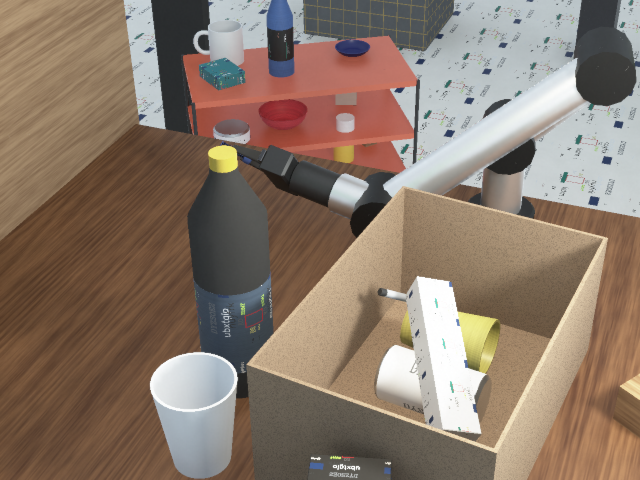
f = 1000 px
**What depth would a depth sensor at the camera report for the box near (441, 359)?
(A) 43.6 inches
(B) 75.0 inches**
(A)

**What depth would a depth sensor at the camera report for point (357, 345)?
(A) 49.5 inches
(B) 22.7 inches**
(A)

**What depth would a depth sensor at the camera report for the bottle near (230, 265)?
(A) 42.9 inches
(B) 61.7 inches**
(A)

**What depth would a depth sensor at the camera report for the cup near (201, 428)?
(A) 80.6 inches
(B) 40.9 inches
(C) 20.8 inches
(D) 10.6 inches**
(B)

